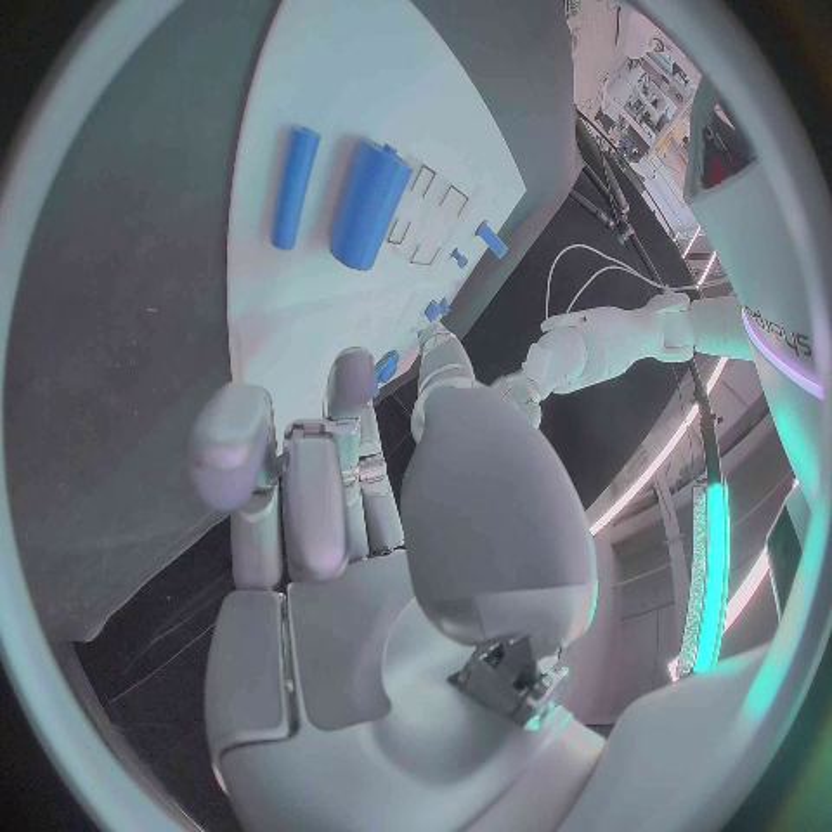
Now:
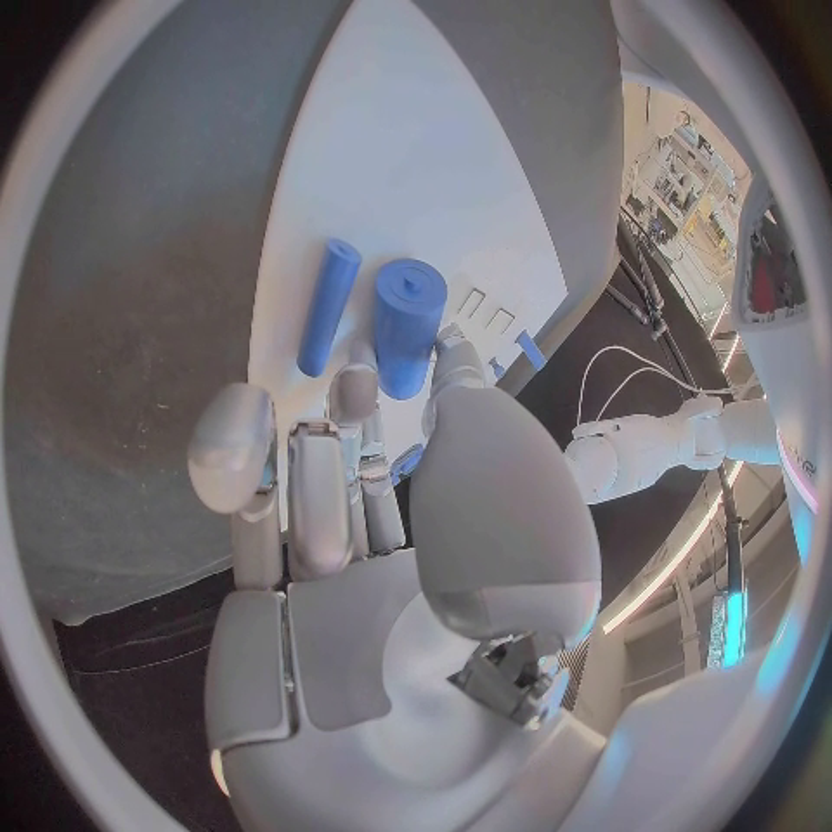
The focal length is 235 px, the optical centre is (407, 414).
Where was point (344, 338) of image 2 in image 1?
[310, 218]
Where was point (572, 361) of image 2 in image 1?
[540, 264]
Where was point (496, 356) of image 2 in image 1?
[458, 247]
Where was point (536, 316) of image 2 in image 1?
[495, 207]
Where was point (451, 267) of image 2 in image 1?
[402, 150]
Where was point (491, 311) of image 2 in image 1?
[443, 189]
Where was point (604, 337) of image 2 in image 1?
[569, 238]
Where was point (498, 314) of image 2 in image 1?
[450, 192]
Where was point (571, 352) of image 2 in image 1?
[538, 256]
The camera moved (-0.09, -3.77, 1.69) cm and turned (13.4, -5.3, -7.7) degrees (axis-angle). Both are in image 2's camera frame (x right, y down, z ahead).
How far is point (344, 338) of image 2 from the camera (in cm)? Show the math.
Match in image 1: (310, 218)
Lens distortion: too large to triangulate
Estimated depth: about 12.3 cm
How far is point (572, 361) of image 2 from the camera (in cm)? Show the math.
Match in image 1: (540, 264)
Lens distortion: too large to triangulate
Estimated depth: about 63.7 cm
